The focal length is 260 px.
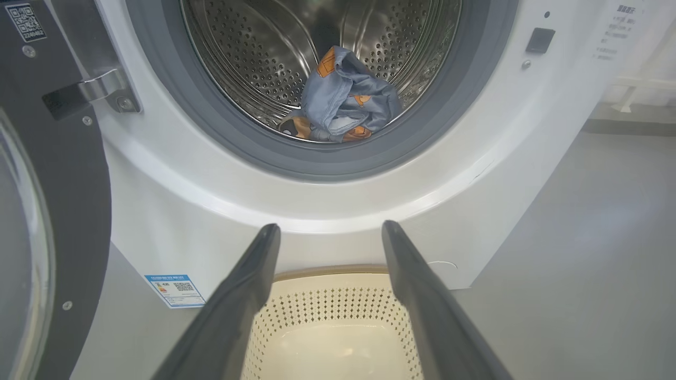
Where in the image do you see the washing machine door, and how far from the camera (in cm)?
(68, 184), 17.6 cm

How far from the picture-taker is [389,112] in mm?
332

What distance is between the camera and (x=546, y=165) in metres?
0.301

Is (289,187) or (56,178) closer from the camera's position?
(56,178)

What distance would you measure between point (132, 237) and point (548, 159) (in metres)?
0.518

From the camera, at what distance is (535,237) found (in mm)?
610

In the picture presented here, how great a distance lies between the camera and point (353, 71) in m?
0.321

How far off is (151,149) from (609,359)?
0.743 m

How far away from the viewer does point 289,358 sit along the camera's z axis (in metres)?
0.414

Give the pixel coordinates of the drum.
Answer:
(264, 68)

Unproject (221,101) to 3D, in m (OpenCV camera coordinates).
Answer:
(-0.120, -0.087, 0.263)

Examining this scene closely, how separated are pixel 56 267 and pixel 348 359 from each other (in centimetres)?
39.6

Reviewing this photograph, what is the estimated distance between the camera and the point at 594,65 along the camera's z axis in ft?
0.741

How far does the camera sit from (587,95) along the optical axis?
0.246 metres

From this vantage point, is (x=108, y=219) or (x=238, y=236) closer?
(x=108, y=219)

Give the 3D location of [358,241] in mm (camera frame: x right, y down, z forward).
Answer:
(29, 80, 363)

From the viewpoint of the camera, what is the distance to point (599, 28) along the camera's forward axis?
205 mm

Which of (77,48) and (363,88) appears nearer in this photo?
(77,48)

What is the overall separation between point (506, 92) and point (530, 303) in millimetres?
442
